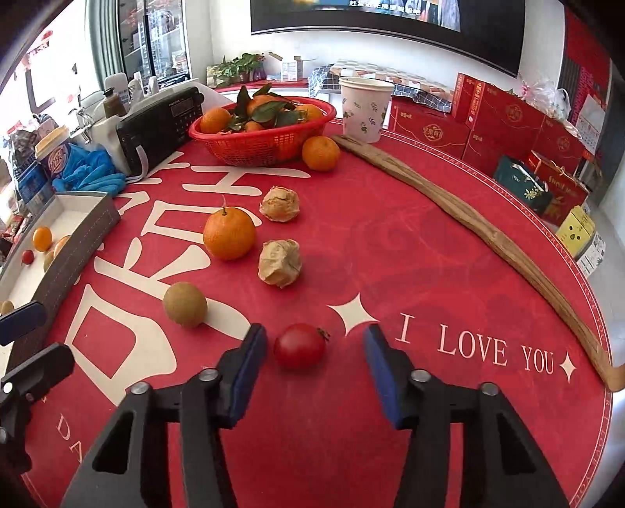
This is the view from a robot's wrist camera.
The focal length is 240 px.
<question>the depth at the spot at pixel (172, 219), in metres?</question>
<answer>0.190 m</answer>
<question>the depth at the spot at pixel (226, 235), in metres?</question>
<answer>0.141 m</answer>
<question>the depth at the spot at pixel (252, 449), in metres?</question>
<answer>0.089 m</answer>
<question>the depth at the spot at pixel (474, 97), in metres?</question>
<answer>0.795 m</answer>
<question>the depth at the spot at pixel (365, 409), in metres?</question>
<answer>0.103 m</answer>
<question>the depth at the spot at pixel (436, 288), in metres?</question>
<answer>0.147 m</answer>
<question>How far back from the lens is the spot at pixel (186, 308), in metres?</question>
<answer>0.114 m</answer>
